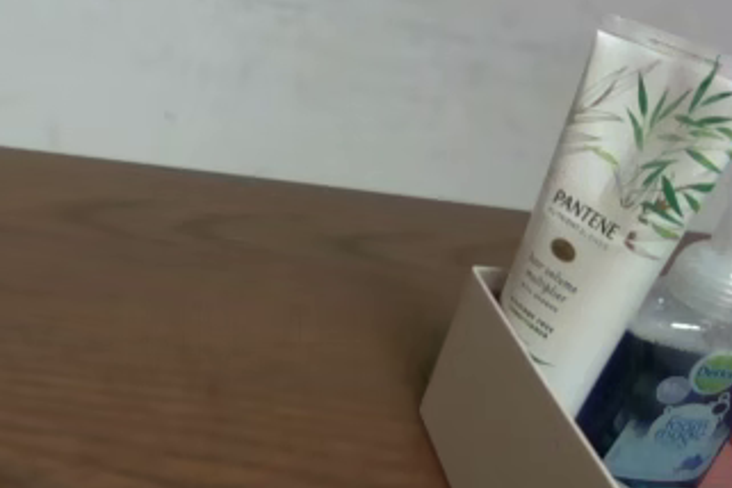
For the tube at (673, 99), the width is 5.6 cm.
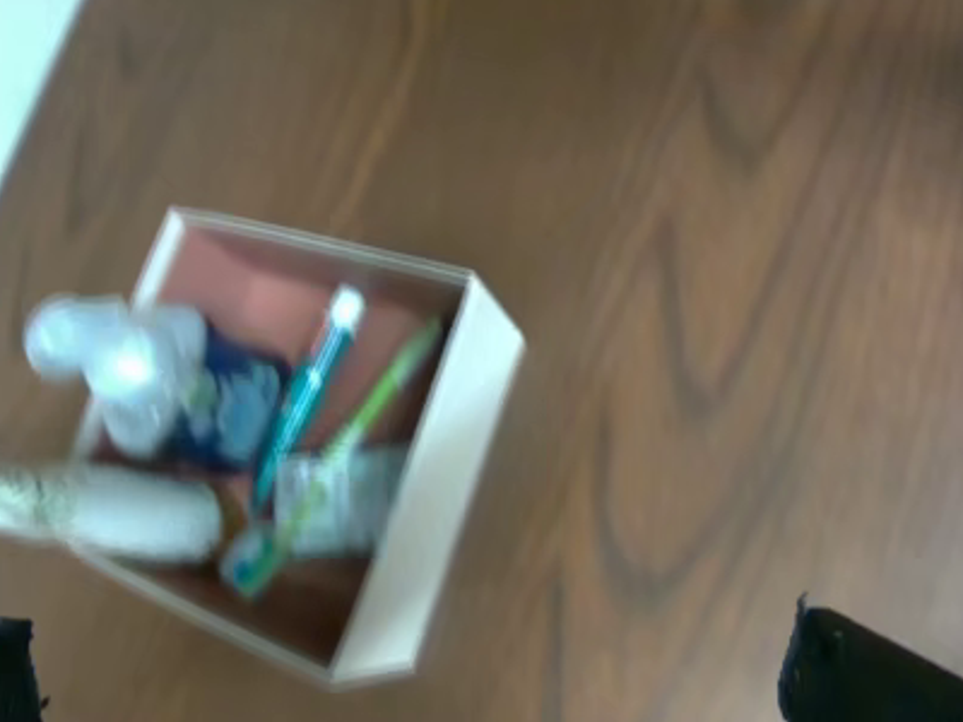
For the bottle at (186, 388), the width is 7.9 cm.
